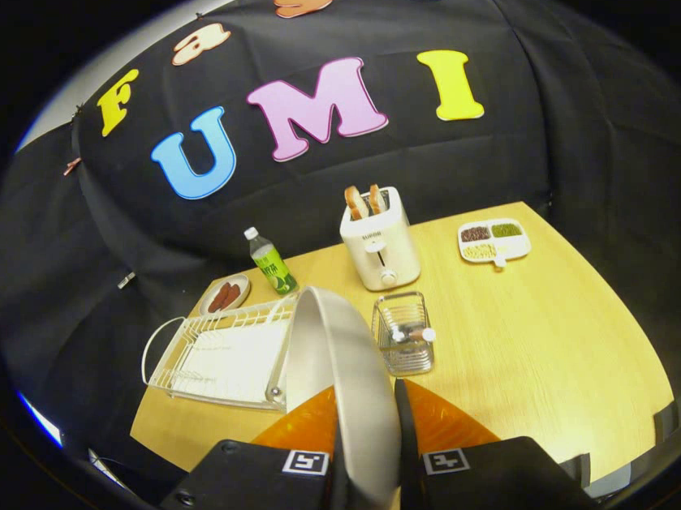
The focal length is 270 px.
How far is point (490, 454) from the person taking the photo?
48mm

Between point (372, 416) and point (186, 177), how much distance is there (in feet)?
3.177

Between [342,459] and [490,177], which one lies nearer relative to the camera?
[342,459]

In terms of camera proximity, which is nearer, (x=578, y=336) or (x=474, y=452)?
(x=474, y=452)

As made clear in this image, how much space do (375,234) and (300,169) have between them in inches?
17.26

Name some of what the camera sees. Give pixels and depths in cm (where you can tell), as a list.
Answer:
- white dish rack [217,360]: 51.9 cm
- wooden table [549,356]: 25.4 cm
- plate [346,380]: 9.5 cm
- wire basket [403,336]
- green bottle [272,263]: 61.3 cm
- divided tray [494,241]: 49.0 cm

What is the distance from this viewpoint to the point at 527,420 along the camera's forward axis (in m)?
0.196

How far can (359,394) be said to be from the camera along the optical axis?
9.0 centimetres

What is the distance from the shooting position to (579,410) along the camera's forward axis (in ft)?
0.532

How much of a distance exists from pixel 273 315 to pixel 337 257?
10.19 inches

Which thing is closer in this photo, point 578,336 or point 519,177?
point 578,336

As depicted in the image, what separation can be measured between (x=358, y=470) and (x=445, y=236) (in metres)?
0.622

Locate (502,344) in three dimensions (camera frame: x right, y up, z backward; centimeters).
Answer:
(23.2, -14.6, -31.2)

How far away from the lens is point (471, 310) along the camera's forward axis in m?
0.395

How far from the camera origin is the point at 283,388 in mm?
331

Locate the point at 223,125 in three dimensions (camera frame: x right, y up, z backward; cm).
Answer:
(-38.0, 47.0, -68.3)

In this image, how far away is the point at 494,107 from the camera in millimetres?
614

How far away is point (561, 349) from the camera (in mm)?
253
